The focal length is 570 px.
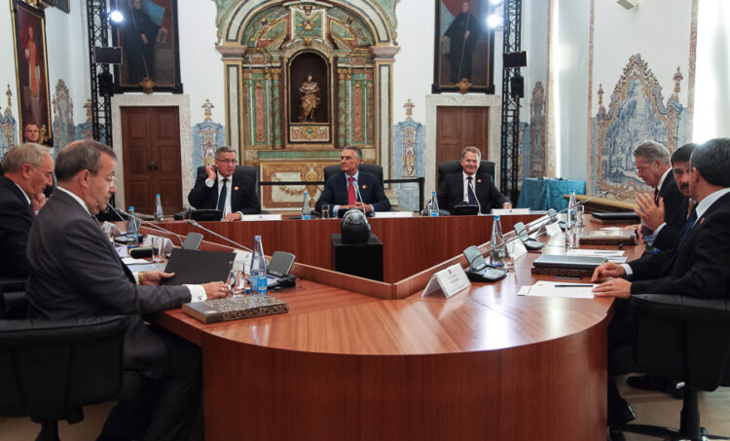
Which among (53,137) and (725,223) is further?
(53,137)

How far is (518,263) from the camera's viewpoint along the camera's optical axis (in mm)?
3053

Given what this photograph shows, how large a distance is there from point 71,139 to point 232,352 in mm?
9080

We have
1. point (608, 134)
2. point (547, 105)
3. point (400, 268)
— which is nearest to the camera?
point (400, 268)

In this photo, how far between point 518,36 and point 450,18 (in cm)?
122

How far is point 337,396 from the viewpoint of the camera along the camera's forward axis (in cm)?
157

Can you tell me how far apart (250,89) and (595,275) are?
28.2 feet

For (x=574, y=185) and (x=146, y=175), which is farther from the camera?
(x=146, y=175)

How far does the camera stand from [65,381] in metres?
1.74

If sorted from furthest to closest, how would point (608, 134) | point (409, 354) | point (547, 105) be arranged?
1. point (547, 105)
2. point (608, 134)
3. point (409, 354)

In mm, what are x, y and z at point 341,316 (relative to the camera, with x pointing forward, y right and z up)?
(1948, -81, -327)

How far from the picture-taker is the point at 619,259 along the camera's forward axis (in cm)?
307

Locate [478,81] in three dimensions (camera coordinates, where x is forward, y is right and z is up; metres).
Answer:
(10.27, 2.03, 2.49)

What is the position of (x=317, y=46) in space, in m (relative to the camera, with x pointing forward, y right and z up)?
(10.12, -0.83, 3.07)

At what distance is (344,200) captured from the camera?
5613mm

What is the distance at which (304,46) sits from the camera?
33.1 feet

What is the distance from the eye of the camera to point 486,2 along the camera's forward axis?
10094 millimetres

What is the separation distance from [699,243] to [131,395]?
2.06 m

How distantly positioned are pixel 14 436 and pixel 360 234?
2090 millimetres

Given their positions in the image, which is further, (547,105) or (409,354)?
(547,105)

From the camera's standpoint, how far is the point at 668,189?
3.60 m

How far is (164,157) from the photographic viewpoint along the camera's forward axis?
1009 centimetres

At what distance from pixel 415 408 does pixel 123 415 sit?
138 cm
